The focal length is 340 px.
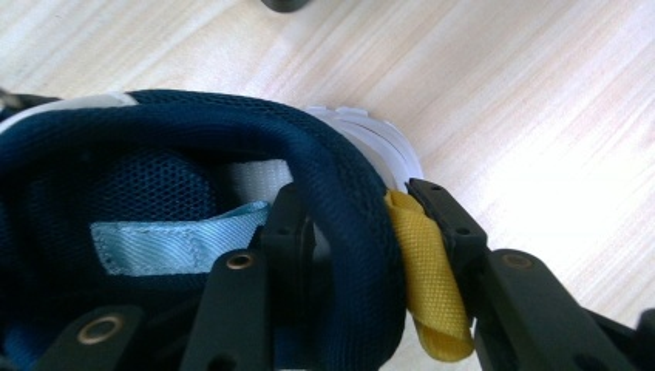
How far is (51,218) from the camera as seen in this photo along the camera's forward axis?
10.2 cm

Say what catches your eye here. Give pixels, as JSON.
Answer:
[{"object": "navy shoe", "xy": [234, 155]}]

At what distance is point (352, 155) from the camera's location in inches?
3.26

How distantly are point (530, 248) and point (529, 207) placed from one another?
21mm

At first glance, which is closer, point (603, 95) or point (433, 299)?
point (433, 299)

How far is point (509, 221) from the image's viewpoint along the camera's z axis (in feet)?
0.557

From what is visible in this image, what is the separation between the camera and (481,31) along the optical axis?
0.159 m

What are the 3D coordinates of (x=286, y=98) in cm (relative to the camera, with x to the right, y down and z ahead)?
(-1.9, -4.0, 15.4)

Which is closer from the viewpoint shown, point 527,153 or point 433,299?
point 433,299

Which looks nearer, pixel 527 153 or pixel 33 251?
pixel 33 251

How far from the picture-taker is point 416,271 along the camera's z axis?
0.239ft

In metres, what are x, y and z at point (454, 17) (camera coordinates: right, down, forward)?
(0.060, -0.080, 0.158)

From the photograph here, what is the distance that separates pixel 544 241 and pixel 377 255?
144 mm

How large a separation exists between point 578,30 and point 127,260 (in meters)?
0.217

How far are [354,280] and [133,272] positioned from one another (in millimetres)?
66

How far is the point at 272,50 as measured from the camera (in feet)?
0.496

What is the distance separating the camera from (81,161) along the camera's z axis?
89 mm

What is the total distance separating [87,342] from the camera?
0.170 ft
